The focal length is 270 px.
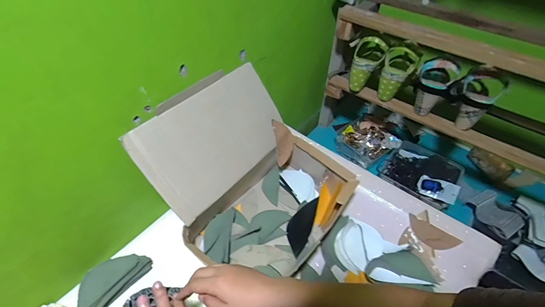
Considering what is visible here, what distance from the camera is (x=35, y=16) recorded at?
11.38 inches

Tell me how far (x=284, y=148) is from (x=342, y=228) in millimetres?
220

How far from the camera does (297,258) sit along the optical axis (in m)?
0.564

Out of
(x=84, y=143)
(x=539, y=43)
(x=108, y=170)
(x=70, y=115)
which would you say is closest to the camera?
(x=70, y=115)

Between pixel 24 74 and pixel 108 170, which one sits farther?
pixel 108 170

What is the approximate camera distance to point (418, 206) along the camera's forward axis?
0.642 metres

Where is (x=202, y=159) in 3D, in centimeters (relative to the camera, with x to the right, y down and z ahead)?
(-13.8, 1.2, 53.8)

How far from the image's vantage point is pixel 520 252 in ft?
2.265

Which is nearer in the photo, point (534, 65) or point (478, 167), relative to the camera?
point (534, 65)

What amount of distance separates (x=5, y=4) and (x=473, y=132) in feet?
2.734

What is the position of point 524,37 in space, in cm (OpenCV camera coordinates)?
(54.7, -25.1, 59.4)

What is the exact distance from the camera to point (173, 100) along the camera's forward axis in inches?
19.62

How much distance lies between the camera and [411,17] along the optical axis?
0.747 m

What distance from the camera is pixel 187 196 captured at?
50.5 centimetres

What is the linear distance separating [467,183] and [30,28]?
1042 mm

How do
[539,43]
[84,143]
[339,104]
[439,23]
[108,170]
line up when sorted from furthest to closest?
1. [339,104]
2. [439,23]
3. [539,43]
4. [108,170]
5. [84,143]

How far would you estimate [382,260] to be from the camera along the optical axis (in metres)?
0.542

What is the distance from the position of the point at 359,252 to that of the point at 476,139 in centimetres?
39.7

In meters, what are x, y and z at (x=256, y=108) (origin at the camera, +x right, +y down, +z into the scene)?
(-0.036, -0.099, 0.608)

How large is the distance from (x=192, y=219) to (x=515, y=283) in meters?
0.761

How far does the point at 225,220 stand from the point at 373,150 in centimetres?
52.8

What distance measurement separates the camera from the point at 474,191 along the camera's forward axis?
809 mm

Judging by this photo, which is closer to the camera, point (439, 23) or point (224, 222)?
point (224, 222)
